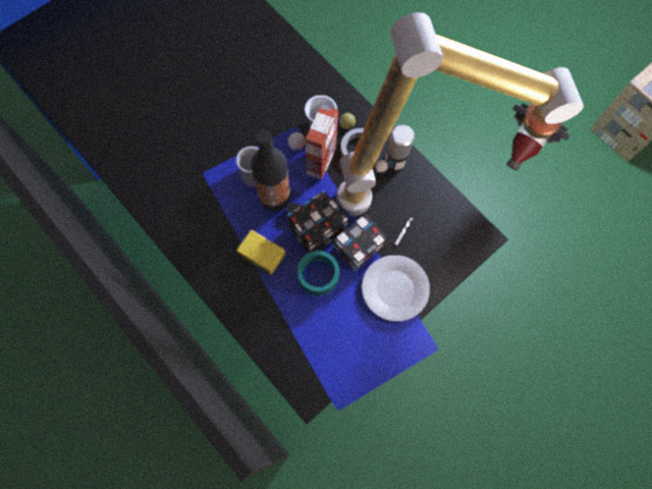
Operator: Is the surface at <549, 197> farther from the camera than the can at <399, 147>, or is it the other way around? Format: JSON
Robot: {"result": "surface at <549, 197>"}
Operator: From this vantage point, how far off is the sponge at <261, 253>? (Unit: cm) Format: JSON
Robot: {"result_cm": 135}
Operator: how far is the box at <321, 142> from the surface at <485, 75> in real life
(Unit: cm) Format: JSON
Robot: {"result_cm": 45}
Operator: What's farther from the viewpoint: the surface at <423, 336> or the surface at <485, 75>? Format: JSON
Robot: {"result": "surface at <423, 336>"}
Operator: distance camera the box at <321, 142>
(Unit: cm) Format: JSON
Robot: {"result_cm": 128}
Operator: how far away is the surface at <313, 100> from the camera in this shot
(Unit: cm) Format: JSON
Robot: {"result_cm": 144}
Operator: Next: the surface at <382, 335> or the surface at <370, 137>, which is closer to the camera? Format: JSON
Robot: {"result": "surface at <370, 137>"}
